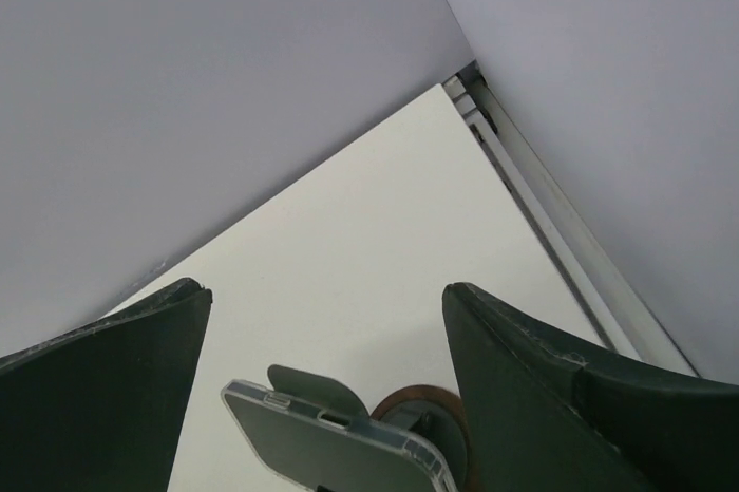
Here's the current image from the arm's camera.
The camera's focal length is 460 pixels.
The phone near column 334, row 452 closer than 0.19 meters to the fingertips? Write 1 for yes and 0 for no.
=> 1
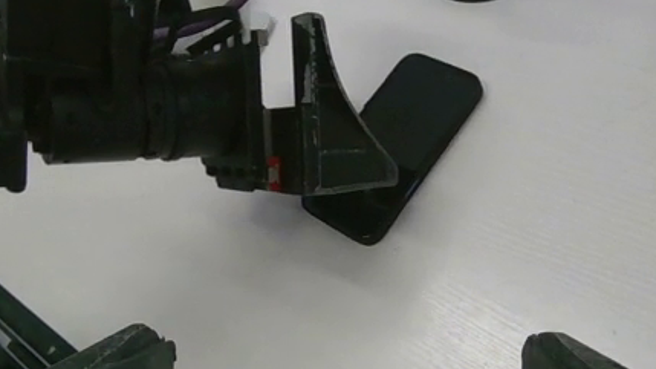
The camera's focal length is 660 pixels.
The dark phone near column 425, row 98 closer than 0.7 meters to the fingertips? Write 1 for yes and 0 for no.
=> 1
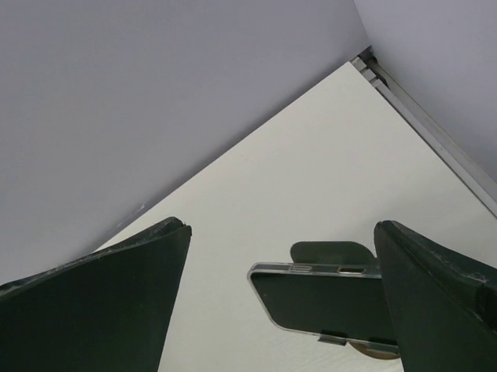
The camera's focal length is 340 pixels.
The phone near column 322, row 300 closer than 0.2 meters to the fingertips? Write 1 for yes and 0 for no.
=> 1
